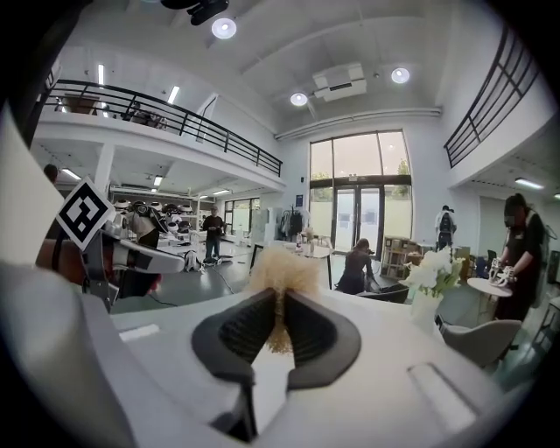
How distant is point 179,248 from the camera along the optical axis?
277.0 centimetres

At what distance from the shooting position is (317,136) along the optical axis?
470.4 centimetres

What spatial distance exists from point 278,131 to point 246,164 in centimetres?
275.1

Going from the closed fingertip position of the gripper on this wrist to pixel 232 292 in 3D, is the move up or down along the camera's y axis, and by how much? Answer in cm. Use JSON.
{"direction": "down", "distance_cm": 107.6}

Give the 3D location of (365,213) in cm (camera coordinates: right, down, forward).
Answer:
(288.4, -31.5, 404.3)

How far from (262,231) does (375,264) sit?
426.8 cm

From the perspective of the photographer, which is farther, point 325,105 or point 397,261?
point 325,105

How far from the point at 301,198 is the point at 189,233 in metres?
3.952

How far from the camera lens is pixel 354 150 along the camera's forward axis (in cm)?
415.1

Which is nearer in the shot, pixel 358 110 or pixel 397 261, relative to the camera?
pixel 397 261

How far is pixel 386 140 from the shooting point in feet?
11.332

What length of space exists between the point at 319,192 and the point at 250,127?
362.4 cm

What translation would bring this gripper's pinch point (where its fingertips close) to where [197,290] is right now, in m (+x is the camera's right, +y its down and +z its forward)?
(-1.355, 1.056, 1.698)

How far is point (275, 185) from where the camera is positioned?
4.998 m

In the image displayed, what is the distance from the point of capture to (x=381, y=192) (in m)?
3.707

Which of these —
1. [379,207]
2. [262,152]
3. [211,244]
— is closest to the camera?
[211,244]

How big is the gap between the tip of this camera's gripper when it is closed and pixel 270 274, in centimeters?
1.0

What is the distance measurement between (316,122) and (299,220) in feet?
12.075

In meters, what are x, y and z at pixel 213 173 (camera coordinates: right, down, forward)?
(-2.299, -1.684, 4.044)

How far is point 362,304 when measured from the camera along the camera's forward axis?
0.503 m

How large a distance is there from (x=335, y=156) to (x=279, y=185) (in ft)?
8.241

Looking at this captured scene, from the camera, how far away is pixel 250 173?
4.009 meters

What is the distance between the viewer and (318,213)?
495.6 centimetres

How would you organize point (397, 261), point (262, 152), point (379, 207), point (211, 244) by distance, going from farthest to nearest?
1. point (262, 152)
2. point (379, 207)
3. point (211, 244)
4. point (397, 261)

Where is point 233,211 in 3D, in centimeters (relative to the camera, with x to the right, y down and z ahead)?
(-241.3, -60.2, 645.8)

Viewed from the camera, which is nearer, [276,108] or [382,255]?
[382,255]

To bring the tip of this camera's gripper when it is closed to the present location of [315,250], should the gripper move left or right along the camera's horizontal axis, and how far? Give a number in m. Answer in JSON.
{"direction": "right", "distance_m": 0.491}
